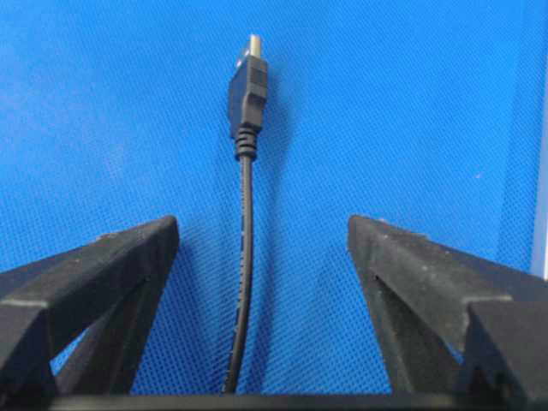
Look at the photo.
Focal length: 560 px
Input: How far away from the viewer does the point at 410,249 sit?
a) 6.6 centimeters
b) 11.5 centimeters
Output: b)
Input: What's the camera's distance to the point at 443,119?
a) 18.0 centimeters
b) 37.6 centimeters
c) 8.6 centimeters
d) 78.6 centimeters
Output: a)
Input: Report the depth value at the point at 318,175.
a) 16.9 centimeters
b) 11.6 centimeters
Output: a)
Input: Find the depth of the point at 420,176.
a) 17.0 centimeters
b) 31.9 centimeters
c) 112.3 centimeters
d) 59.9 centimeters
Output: a)
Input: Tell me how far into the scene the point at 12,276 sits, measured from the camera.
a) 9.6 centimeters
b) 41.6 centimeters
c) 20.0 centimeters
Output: a)
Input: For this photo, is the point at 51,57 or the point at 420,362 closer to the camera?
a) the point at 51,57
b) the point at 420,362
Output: b)
